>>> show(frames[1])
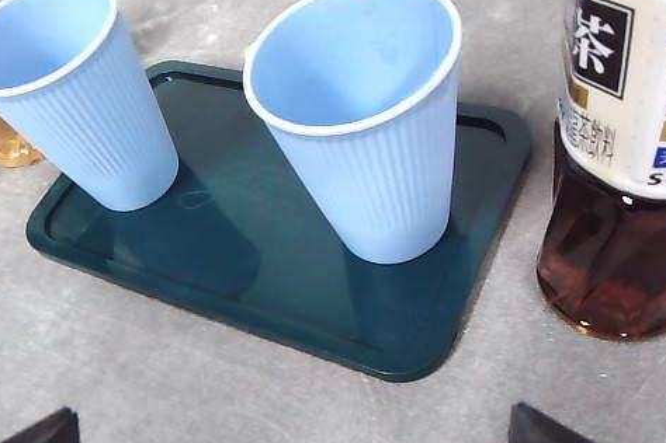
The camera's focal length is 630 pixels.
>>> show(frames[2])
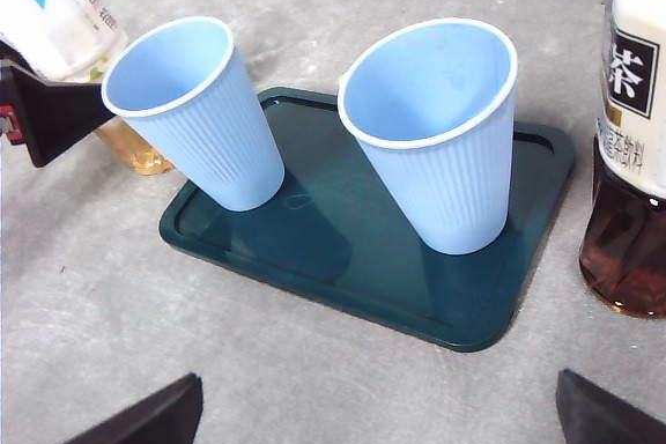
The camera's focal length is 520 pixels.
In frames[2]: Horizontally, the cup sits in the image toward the left.
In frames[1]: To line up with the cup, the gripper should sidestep left.
